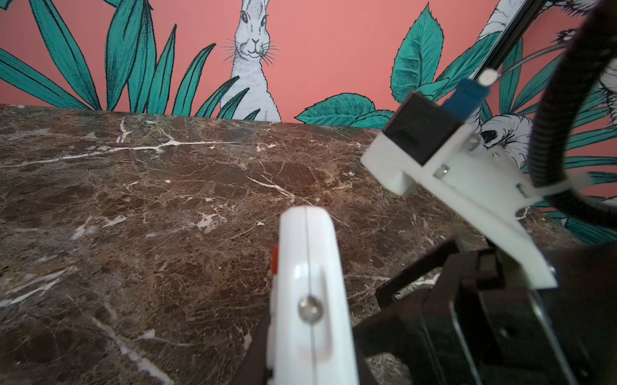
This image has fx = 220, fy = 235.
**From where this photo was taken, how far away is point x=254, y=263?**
9.4 inches.

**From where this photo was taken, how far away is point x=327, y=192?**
14.0 inches.

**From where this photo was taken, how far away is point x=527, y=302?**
2.5 inches.

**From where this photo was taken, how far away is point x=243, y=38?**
15.7 inches.

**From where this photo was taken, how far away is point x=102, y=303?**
7.2 inches.

